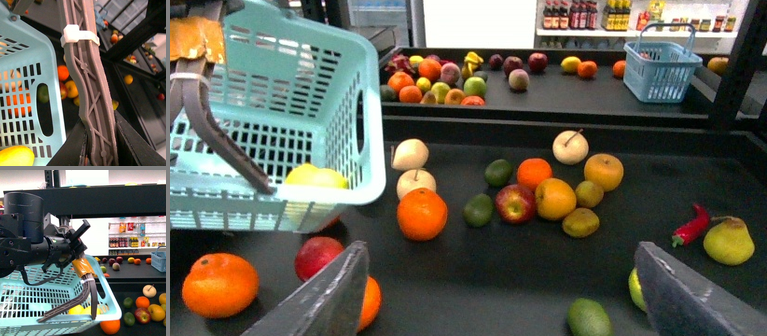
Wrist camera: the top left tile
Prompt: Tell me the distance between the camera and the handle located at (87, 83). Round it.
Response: 7 centimeters.

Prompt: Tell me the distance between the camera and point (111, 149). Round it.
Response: 7 centimeters.

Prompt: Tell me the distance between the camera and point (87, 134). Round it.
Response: 7 centimeters.

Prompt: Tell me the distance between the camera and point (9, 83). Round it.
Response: 28 centimeters.

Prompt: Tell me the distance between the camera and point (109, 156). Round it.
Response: 7 centimeters.

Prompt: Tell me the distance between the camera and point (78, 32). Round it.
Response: 7 centimeters.

